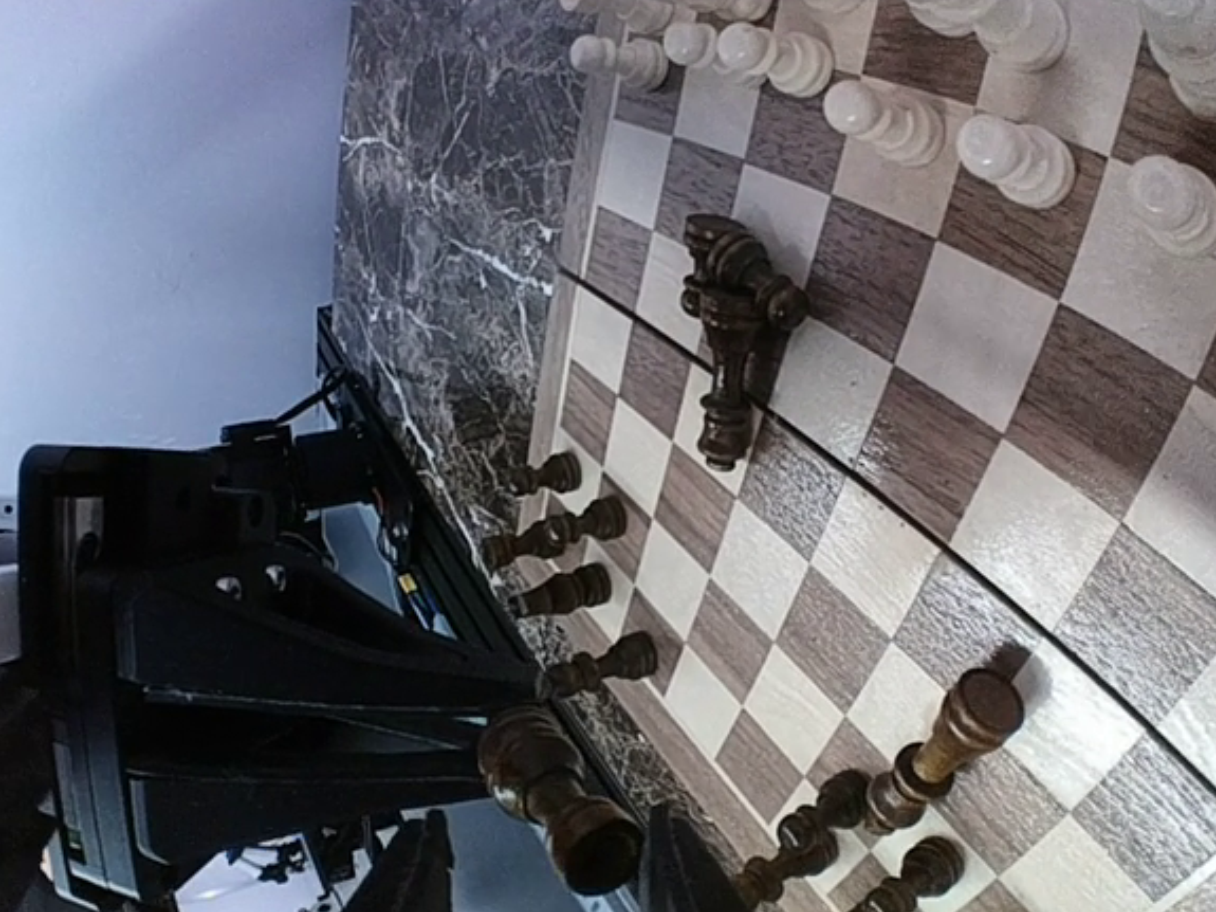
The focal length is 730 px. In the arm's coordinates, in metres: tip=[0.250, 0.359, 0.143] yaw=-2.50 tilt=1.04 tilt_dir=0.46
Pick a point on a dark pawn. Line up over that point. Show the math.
Dark pawn: at (584, 587)
Where the gripper would land: (583, 833)
Gap right in the image ≈ -0.139 m
Gap up in the image ≈ -0.037 m, after correcting for the viewing angle (in raw pixels, the point is above the landing spot)
Image right, in the arm's axes = (cos(yaw), sin(yaw)) = (cos(-2.50), sin(-2.50)) = (-0.801, -0.598)
Image up, in the arm's axes = (-sin(yaw), cos(yaw)) = (0.598, -0.801)
Move = gap right * image right + gap up * image up = -0.139 * (-0.801, -0.598) + (-0.037) * (0.598, -0.801) = (0.089, 0.113) m
Goal = tip + move = (0.250, 0.359) + (0.089, 0.113) = (0.339, 0.472) m
Length of the move = sqrt(0.089^2 + 0.113^2) = 0.144 m
Lined up before moving (within 0.02 m)? 0.144 >= 0.02, so no
